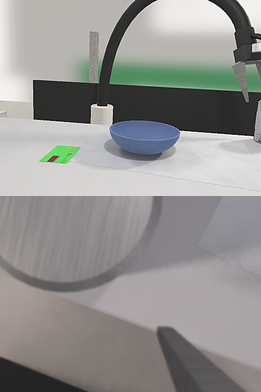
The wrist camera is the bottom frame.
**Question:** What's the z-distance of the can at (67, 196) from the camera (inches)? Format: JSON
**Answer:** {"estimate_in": 5}

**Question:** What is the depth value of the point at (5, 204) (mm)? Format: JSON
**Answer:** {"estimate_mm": 123}

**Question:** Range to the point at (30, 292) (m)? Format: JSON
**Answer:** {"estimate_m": 1.00}

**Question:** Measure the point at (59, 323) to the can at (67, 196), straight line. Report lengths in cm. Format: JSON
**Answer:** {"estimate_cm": 91}

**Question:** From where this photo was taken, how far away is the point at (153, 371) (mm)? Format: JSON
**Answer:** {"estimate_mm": 1032}

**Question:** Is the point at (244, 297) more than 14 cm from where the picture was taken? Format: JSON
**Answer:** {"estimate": true}

